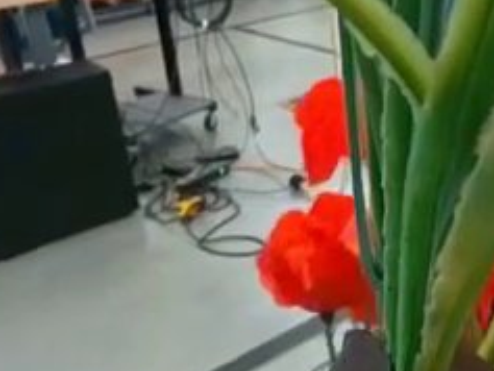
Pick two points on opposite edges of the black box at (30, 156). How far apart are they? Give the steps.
Physical size ≈ 60.0 cm
Endpoints: (10, 73), (52, 241)
Apparent size = √((52 - 10)² + (241 - 73)²) = 173 px
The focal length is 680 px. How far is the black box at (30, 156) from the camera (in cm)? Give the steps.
Depth = focal length × physical size / apparent size = 680 × 60.0 / 173 = 235.8 cm
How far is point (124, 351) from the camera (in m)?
1.93
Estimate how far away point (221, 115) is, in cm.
358.9
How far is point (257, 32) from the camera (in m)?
5.00
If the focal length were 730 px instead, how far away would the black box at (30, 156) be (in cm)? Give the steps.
Depth = focal length × physical size / apparent size = 730 × 60.0 / 173 = 253.2 cm
